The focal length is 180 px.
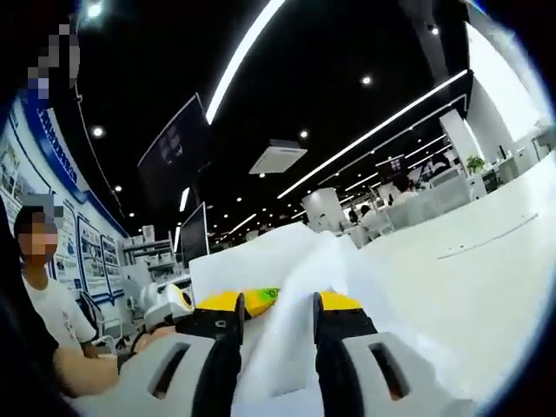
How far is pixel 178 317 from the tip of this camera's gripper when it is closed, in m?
0.15

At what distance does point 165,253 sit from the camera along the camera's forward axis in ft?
13.51

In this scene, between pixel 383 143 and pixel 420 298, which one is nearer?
pixel 420 298

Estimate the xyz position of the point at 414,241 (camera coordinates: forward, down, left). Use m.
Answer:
(0.531, 0.111, -0.502)

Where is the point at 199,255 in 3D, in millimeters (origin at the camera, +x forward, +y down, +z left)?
(660, 177, 311)

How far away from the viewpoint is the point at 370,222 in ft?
10.93

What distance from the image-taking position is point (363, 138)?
3.73 meters

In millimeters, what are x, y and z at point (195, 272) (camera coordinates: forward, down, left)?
(251, 95, 127)

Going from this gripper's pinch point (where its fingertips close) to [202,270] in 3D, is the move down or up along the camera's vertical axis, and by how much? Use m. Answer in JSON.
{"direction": "down", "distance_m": 0.036}

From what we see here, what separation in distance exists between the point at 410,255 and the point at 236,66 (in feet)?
6.43

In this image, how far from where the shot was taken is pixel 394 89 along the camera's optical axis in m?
2.46

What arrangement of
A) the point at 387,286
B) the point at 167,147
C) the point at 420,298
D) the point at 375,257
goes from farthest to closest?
the point at 167,147 → the point at 375,257 → the point at 387,286 → the point at 420,298

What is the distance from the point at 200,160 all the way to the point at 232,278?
0.58m

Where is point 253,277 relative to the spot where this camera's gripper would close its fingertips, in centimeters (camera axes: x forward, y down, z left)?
(11.2, 3.7, 4.6)

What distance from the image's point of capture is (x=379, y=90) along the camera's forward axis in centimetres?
249.7

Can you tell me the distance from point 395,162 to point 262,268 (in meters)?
3.08

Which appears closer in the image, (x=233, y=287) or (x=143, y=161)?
(x=233, y=287)

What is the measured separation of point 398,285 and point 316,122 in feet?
11.53

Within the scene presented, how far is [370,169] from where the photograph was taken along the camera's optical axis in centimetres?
573.1

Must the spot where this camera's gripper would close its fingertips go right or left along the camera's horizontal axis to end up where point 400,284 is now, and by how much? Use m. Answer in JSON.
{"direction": "right", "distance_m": 0.230}

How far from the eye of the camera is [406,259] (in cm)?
40.8

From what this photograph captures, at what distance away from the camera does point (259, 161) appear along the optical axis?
10.980 ft

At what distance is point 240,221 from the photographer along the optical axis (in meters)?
6.43

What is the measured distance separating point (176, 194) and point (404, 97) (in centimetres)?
440.9

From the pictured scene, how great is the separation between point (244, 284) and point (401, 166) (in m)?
3.16

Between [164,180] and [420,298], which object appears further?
[164,180]

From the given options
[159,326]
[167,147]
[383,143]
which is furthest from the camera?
[383,143]
